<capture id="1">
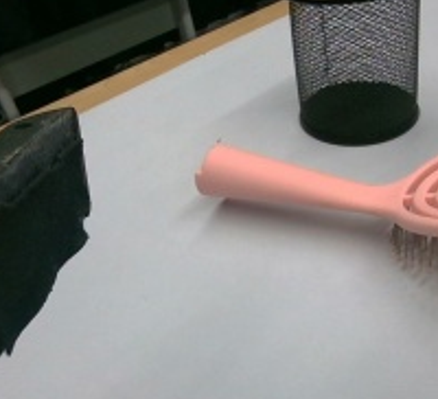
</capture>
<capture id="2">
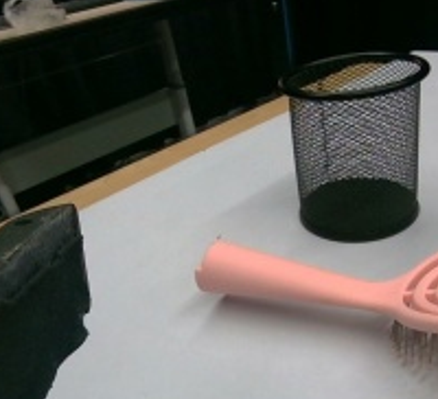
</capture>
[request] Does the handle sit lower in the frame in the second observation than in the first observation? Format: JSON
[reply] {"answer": "yes"}
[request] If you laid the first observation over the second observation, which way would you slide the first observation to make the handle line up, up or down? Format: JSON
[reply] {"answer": "down"}
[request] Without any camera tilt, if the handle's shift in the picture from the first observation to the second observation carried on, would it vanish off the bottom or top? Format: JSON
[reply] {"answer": "bottom"}
